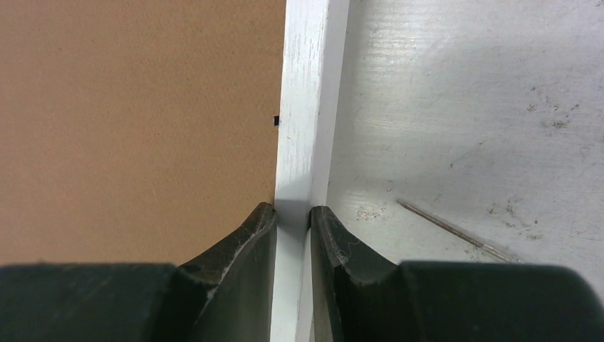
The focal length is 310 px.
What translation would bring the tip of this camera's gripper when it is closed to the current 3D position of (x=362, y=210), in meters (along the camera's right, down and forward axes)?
(0.042, 0.007, 0.043)

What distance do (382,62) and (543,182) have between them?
102 mm

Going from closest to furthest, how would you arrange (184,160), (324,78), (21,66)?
(324,78), (184,160), (21,66)

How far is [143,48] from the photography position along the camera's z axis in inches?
7.24

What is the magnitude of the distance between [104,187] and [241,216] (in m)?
0.11

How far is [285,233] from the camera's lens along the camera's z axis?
14.3 cm

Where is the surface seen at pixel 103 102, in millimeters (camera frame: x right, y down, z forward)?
(-129, -45, 202)

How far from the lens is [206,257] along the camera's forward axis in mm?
79

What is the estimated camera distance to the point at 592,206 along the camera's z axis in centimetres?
15.0

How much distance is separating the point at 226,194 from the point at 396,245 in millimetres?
110

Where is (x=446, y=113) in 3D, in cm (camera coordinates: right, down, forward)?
(7.7, -3.0, 16.0)

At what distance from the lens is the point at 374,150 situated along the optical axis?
179mm

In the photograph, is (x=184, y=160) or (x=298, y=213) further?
(x=184, y=160)

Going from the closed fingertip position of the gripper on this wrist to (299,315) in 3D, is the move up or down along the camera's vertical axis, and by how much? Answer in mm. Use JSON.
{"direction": "down", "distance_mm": 56}

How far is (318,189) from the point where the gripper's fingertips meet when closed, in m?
0.01

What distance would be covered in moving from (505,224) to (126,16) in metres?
0.25

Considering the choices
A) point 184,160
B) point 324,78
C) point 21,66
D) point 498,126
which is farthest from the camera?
point 21,66

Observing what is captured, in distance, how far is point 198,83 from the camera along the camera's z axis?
0.590 feet

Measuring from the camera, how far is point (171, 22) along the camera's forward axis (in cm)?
17.4

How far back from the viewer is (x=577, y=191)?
0.15m

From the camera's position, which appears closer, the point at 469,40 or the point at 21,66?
the point at 469,40

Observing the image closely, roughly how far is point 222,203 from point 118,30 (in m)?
0.12

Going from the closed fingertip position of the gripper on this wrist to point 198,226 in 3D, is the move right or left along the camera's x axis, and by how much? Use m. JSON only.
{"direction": "left", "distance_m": 0.062}

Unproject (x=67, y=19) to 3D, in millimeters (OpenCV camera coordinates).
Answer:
(-148, -96, 194)

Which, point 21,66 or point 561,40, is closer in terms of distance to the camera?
point 561,40

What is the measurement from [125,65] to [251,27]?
89 mm

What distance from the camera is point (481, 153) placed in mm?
160
